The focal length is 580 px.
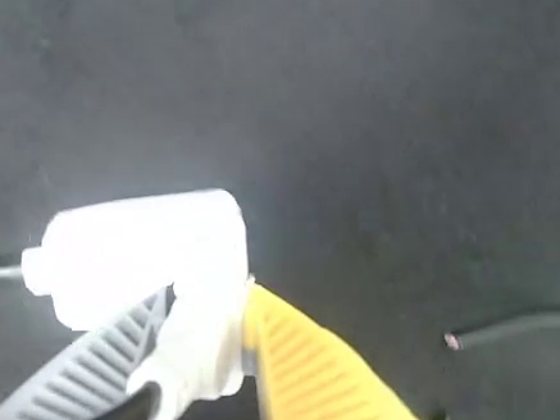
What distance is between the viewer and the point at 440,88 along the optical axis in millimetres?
167

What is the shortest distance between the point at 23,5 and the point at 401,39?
0.096 metres

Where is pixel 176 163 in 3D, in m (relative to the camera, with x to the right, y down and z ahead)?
(-0.028, -0.013, 0.155)

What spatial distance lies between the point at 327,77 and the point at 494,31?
0.154 feet

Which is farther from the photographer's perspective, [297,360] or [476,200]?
[476,200]

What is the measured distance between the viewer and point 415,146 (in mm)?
171

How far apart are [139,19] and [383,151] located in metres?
0.076

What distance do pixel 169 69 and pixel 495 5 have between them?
88 mm

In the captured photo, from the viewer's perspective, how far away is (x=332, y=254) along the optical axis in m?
0.177

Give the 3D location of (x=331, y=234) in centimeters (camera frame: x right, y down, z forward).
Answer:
(1.5, 0.7, 17.4)

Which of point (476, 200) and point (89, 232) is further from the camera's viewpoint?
point (476, 200)

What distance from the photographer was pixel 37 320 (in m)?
0.161

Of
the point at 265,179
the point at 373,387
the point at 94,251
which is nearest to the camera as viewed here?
the point at 373,387

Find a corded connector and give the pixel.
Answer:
(148, 254)

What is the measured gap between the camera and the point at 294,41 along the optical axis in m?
0.152

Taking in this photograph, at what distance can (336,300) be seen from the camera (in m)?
0.183

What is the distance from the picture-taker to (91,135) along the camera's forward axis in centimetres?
14.7

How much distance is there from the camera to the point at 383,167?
17.1 centimetres
